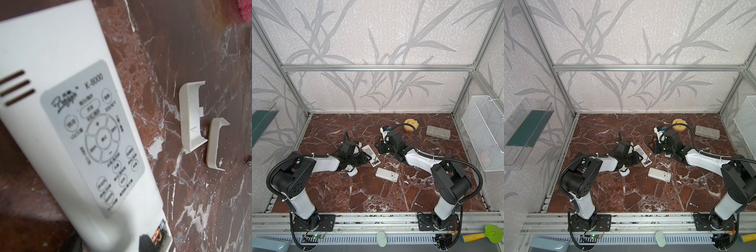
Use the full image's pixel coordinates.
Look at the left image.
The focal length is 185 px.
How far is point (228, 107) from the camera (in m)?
0.259
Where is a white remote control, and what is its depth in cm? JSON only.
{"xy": [47, 119], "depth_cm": 6.6}
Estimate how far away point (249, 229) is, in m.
0.398
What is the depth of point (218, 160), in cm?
24.3
